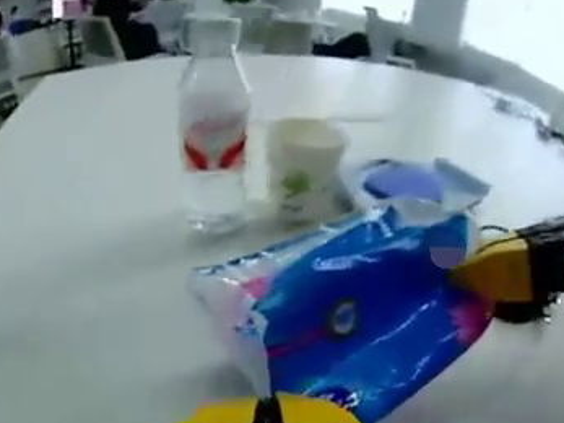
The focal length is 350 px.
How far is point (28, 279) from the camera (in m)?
0.243
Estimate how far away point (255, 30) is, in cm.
208.2
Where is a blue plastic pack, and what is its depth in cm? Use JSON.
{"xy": [347, 313], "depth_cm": 14.4}
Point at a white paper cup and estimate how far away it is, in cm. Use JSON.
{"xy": [304, 148], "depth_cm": 26.4}
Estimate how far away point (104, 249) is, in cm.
27.6
